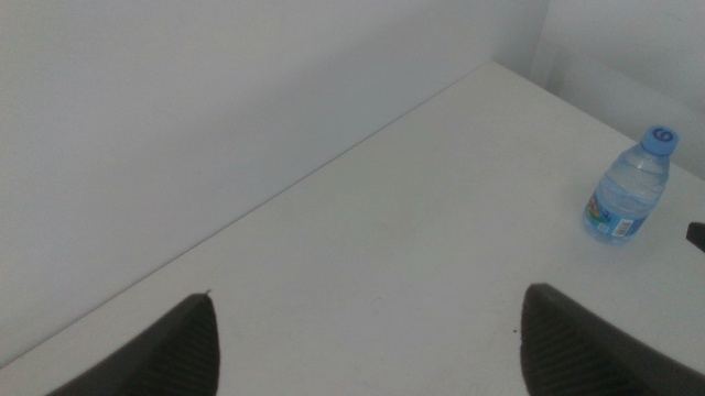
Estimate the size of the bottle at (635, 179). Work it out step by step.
Real span ≈ 15.2 cm
Opposite edges: (597, 238), (670, 129)
Span in the image = √((670 − 597)² + (238 − 129)²) = 131 px
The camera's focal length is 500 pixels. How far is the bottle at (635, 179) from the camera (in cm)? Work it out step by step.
Depth = focal length × real span / span in the image = 500 × 15.2 / 131 = 58.0 cm
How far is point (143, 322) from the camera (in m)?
0.599
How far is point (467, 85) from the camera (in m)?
0.833
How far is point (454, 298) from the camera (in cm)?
59.2
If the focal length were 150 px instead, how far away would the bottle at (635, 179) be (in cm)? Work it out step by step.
Depth = focal length × real span / span in the image = 150 × 15.2 / 131 = 17.4 cm
